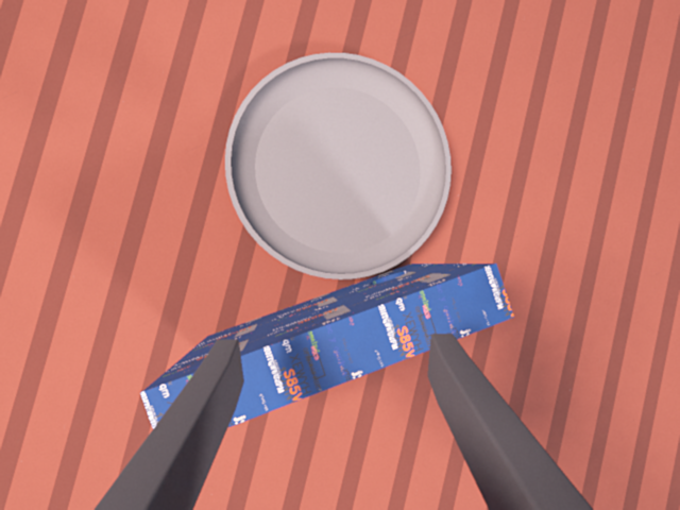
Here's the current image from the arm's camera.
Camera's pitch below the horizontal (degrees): 83°
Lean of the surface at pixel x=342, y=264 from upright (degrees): 63°
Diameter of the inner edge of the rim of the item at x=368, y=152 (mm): 206mm
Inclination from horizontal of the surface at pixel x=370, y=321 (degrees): 0°
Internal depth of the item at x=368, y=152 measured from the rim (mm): 17mm
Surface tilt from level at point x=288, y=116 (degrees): 0°
